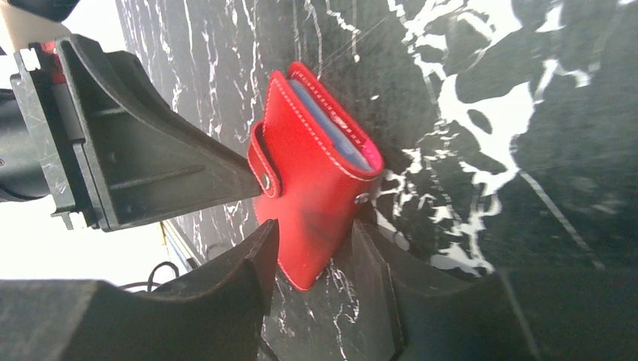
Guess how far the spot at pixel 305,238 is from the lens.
17cm
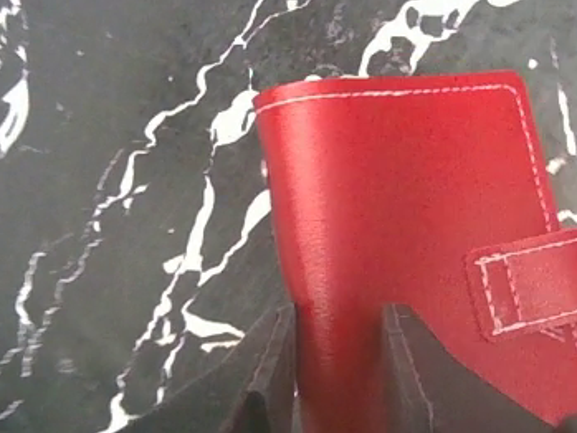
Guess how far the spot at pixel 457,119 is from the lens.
16cm
